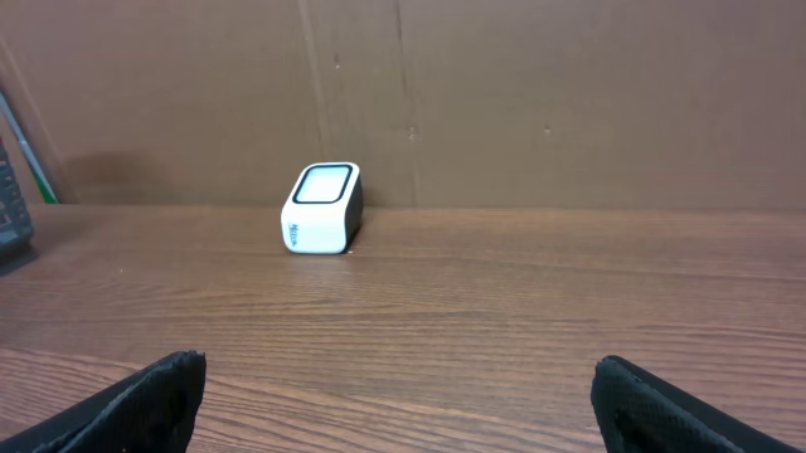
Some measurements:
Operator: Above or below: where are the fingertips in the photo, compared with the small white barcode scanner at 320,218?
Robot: Below.
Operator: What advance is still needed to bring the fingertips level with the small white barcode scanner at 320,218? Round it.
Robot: Approximately 0.40 meters.
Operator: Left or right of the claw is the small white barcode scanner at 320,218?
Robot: Left.
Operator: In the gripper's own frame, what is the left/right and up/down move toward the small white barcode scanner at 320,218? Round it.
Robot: Left: 0.10 meters, down: 0.14 meters.
